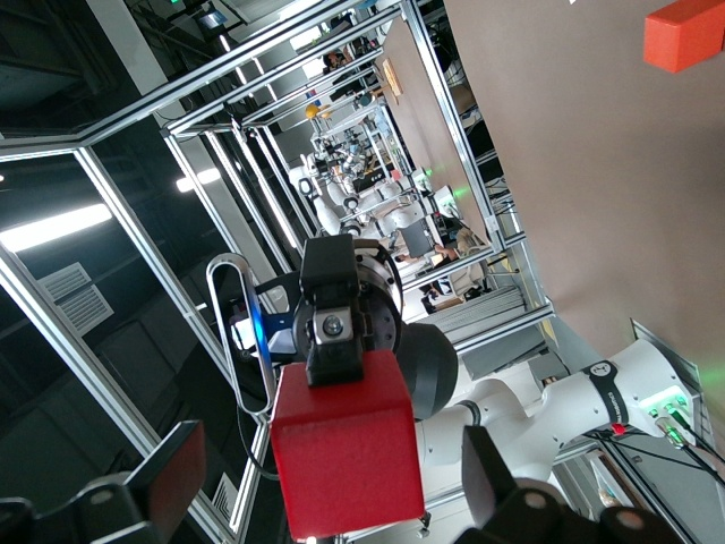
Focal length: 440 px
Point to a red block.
<346, 453>
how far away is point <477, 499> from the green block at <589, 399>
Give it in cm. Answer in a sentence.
There isn't a green block in this view.
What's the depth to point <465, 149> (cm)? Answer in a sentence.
Point <465, 149> sits 205.3 centimeters from the camera.
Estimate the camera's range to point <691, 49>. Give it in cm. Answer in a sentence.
From the viewpoint of this photo, point <691, 49> is 44.4 centimeters away.
